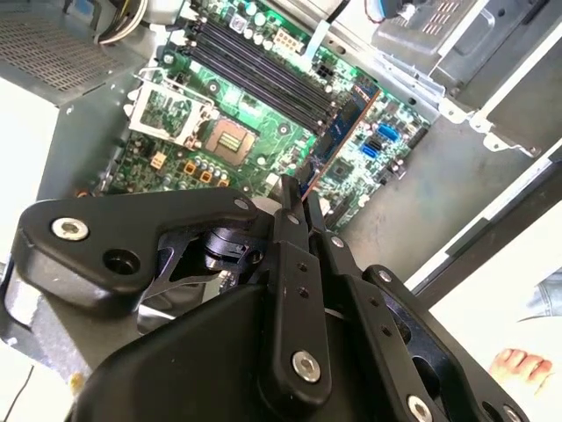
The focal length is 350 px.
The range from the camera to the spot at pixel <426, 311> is 107 millimetres.
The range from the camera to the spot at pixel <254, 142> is 339 millimetres.
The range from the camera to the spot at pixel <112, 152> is 345 millimetres.
